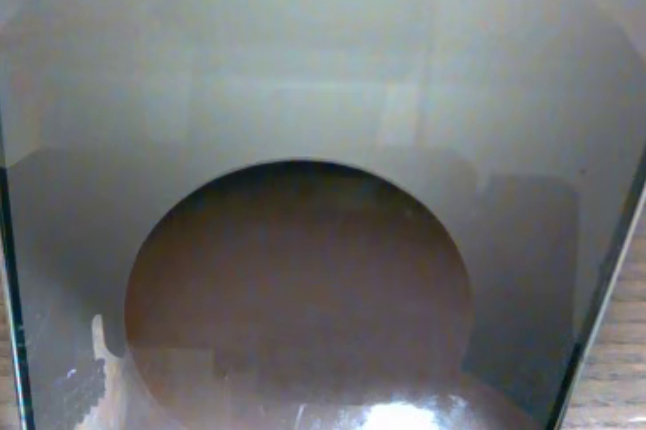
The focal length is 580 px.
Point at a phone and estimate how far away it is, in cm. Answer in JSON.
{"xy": [325, 128], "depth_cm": 7.7}
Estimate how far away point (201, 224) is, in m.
0.08
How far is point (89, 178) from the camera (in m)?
0.08
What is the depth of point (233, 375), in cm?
9.2
